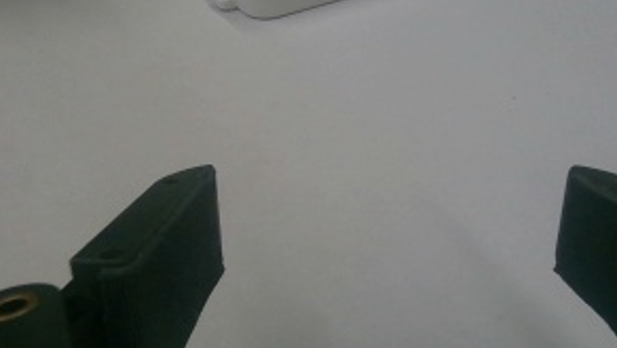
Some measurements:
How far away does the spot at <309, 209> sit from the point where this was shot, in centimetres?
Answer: Depth: 19.2 centimetres.
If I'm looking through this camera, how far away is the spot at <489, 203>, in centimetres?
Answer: It's about 19.5 centimetres away.
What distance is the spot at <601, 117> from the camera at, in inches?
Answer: Depth: 9.3 inches.
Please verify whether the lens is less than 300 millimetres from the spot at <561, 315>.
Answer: yep
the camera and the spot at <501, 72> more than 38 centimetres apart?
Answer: nope
